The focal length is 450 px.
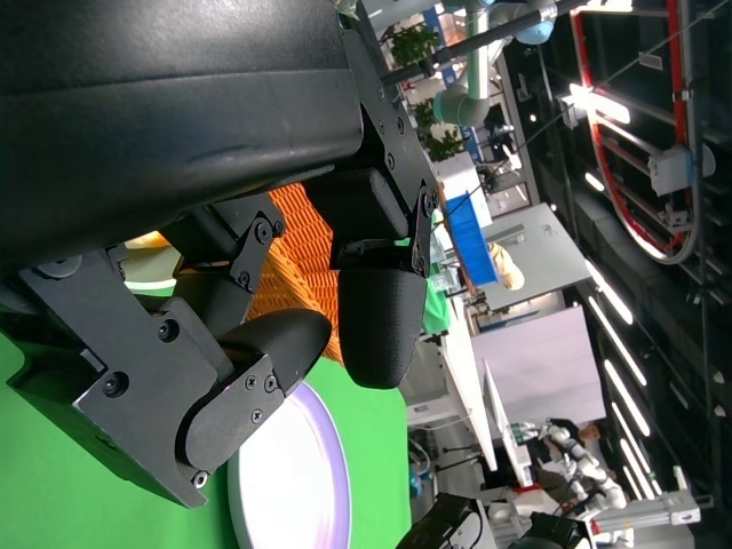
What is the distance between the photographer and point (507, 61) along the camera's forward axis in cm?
498.1

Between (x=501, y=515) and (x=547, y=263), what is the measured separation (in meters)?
1.82

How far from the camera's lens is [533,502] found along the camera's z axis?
261.5 cm

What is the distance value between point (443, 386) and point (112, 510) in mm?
1298

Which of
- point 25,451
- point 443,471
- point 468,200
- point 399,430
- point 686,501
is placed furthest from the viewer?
point 443,471

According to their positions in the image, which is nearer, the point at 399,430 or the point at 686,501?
the point at 399,430

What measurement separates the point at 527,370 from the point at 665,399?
2.17m

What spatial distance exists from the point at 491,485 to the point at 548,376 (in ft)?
3.91

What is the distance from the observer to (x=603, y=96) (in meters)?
4.58

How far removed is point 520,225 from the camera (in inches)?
63.96

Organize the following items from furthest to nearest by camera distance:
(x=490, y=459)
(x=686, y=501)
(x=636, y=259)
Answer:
(x=636, y=259) → (x=686, y=501) → (x=490, y=459)

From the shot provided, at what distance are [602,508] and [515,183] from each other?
3605 millimetres

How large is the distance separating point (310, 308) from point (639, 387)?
18.462 feet

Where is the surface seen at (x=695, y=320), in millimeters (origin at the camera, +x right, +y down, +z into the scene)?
(3170, 443, 4367)

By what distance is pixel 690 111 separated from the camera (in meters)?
3.44

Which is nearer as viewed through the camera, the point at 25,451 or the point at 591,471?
the point at 25,451

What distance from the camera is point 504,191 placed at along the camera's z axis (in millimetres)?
5113

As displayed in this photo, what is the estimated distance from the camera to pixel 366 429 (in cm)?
66.2

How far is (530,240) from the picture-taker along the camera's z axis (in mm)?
1560

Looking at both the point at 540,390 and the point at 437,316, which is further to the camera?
the point at 540,390

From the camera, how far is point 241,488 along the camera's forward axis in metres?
0.35

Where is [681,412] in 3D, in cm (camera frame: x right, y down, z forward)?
(337.6, 150.0, 487.4)

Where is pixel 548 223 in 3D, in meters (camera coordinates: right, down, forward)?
(0.625, -0.187, 1.605)
